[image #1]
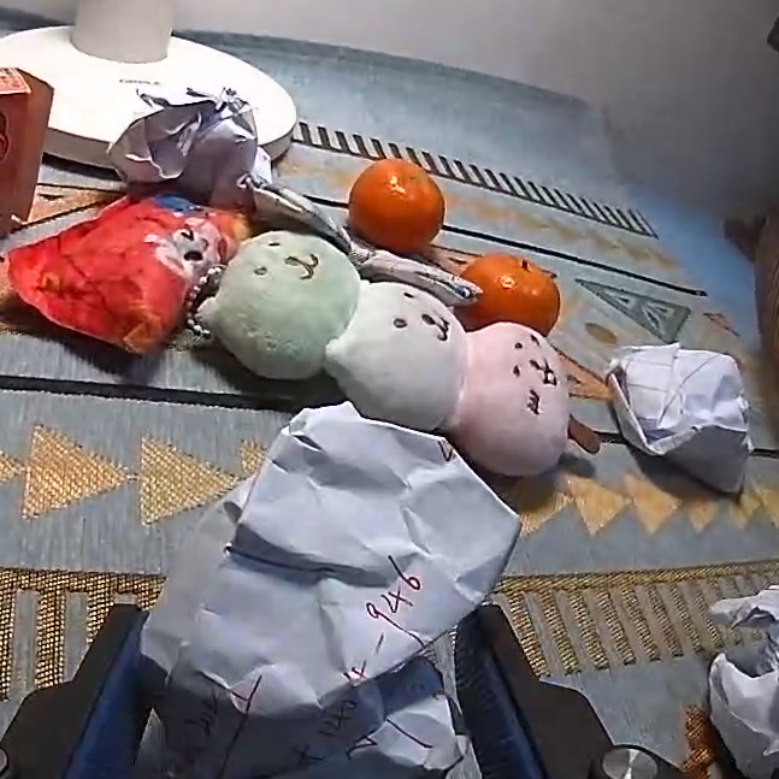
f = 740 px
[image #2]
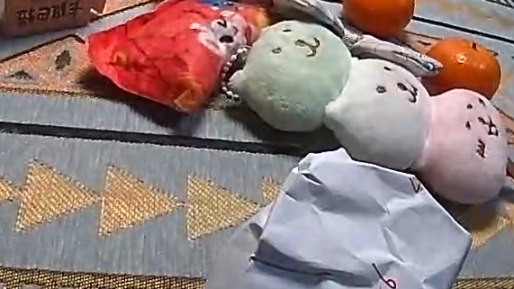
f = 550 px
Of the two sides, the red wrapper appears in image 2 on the left.
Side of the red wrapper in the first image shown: left.
